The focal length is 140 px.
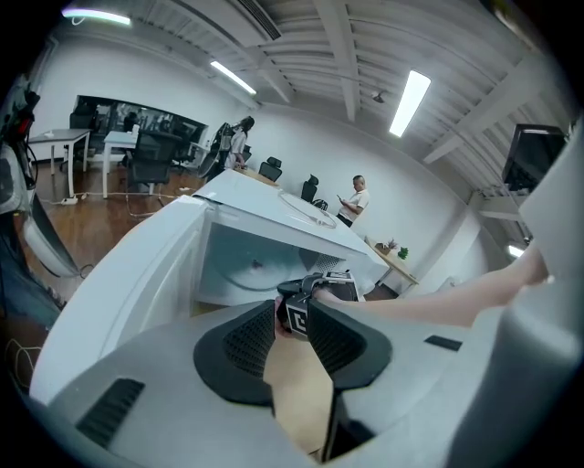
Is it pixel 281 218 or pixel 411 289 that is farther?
pixel 411 289

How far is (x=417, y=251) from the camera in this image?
7.668ft

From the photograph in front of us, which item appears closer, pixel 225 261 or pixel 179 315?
pixel 179 315

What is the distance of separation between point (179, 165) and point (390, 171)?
487.2 centimetres

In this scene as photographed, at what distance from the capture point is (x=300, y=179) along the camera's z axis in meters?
3.079

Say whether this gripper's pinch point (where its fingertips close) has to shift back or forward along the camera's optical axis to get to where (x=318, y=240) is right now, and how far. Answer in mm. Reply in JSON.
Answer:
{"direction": "forward", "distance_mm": 136}

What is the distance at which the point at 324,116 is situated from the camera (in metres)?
2.534

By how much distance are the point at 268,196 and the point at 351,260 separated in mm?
242

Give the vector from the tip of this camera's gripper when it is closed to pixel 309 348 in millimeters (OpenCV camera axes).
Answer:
(37, 249, 190)

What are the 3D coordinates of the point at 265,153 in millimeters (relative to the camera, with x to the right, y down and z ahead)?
(-729, -2120, 3291)

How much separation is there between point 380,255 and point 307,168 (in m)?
2.332

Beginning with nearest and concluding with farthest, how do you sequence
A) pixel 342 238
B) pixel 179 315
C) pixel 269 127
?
pixel 179 315, pixel 342 238, pixel 269 127

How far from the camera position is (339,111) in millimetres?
2357

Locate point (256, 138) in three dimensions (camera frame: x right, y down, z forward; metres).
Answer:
(-0.989, -2.622, 3.294)

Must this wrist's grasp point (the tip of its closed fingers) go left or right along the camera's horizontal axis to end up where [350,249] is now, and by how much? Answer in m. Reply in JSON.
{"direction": "right", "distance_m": 0.119}

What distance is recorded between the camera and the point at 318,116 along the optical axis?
259.0cm

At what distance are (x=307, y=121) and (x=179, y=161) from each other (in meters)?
3.288

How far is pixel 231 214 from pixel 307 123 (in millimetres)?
3632

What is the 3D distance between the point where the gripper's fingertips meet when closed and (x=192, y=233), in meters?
0.124

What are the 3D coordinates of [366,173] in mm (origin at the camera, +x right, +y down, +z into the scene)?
(1503, -1238, 2497)

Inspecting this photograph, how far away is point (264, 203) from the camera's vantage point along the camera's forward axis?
243 millimetres

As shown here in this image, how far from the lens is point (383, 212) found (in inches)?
98.78

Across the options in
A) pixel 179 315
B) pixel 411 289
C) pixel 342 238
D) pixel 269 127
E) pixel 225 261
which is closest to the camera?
pixel 179 315

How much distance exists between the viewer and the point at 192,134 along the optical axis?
9.708 feet

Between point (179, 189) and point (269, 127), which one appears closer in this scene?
point (179, 189)

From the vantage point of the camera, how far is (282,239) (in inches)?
8.85

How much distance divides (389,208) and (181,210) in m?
3.157
